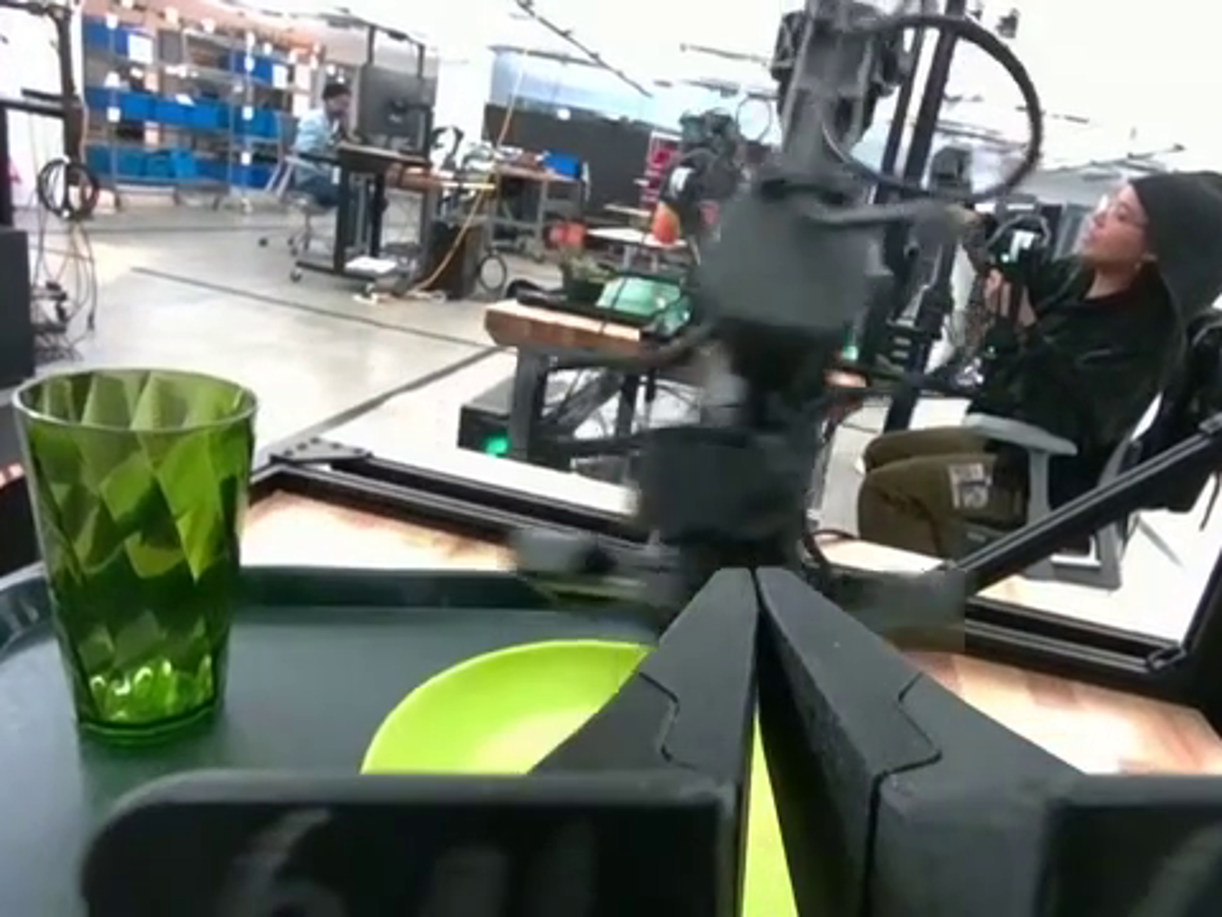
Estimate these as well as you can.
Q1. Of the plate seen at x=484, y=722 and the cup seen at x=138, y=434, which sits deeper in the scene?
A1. plate

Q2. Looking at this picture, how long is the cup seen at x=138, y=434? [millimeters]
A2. 173

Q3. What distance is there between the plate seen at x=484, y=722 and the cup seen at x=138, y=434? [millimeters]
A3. 206

